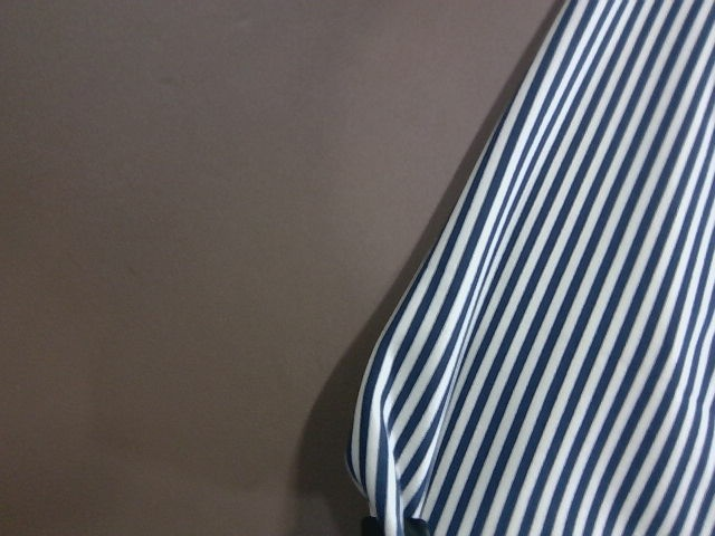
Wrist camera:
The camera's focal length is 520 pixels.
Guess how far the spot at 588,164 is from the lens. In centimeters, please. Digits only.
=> 18.9
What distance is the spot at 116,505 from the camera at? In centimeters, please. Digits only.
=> 17.5
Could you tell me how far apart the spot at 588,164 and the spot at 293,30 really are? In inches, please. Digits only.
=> 4.7
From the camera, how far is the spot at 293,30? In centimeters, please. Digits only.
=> 19.2
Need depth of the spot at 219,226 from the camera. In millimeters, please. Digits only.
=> 185
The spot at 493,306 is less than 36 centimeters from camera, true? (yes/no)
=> yes
